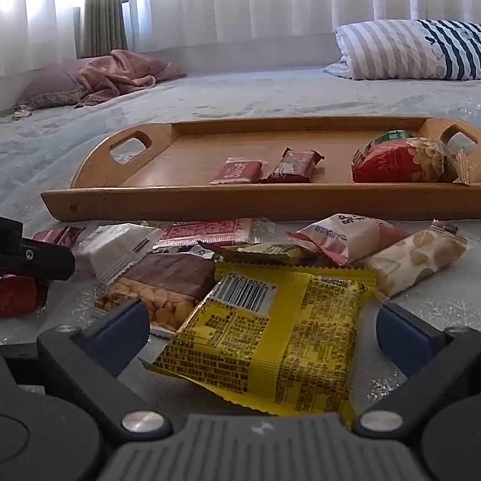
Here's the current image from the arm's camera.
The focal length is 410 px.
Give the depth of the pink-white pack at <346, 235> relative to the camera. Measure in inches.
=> roughly 8.0 inches
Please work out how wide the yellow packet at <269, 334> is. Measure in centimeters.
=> roughly 6.3 centimeters
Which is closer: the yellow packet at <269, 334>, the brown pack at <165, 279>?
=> the yellow packet
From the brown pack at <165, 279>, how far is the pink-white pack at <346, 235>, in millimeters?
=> roughly 92 millimeters
